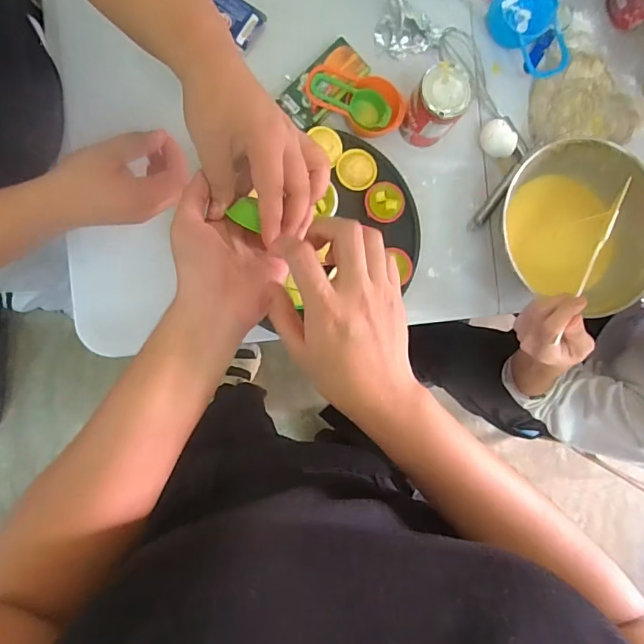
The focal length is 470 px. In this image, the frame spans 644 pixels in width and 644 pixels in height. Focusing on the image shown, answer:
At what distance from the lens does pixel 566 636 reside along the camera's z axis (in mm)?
197

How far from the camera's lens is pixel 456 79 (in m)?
0.589

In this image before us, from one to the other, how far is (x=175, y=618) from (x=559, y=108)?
2.511 ft

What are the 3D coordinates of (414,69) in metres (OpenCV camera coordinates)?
(0.126, -0.346, 0.646)

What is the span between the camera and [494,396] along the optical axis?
0.884 meters

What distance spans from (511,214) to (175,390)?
1.875ft

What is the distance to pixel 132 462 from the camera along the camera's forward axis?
0.999ft

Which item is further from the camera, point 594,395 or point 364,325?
point 594,395

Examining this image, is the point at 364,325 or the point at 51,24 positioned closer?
the point at 364,325

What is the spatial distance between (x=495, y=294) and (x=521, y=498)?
416mm

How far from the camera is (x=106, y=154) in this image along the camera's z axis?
1.298ft

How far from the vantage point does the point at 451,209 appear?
680 mm

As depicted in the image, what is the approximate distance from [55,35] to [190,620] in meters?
0.688

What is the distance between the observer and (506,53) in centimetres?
67.4

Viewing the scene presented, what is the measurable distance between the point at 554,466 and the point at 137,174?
52.89 inches

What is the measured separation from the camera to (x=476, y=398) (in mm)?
895

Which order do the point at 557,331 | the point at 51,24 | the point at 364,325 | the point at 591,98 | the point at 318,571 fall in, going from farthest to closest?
the point at 591,98 > the point at 51,24 > the point at 557,331 > the point at 364,325 > the point at 318,571

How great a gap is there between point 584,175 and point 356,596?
0.690m

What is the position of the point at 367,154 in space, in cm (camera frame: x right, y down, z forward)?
(6.1, -22.7, 64.1)

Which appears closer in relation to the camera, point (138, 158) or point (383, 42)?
point (138, 158)

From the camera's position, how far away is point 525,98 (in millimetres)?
689

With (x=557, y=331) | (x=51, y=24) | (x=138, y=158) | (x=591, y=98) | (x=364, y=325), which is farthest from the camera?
(x=591, y=98)

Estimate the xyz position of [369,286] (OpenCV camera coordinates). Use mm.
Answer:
(31, -23, 305)
